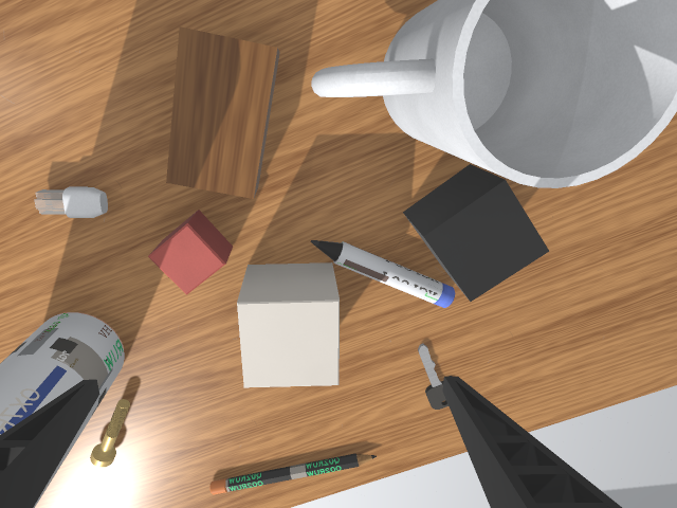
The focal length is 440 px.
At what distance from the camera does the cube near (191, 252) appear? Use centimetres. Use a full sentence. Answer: The camera is separated from the cube near (191, 252) by 21.6 centimeters.
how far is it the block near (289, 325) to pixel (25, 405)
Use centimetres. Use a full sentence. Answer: Measured point to point, the block near (289, 325) and pixel (25, 405) are 11.9 centimeters apart.
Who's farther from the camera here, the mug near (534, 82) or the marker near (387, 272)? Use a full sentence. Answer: Of the mug near (534, 82) and the marker near (387, 272), the more remote from the camera is the marker.
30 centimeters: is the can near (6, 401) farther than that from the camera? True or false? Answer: false
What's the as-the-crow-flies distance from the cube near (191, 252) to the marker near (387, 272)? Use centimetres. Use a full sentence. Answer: From the cube near (191, 252) to the marker near (387, 272) it is 10.6 centimeters.
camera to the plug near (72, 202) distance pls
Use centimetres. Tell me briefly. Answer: The plug near (72, 202) sits 21.7 centimeters from the camera.
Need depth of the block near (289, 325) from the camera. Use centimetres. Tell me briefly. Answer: The block near (289, 325) is at a depth of 21.2 centimeters.
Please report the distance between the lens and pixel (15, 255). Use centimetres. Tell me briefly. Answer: The camera is separated from pixel (15, 255) by 23.6 centimeters.
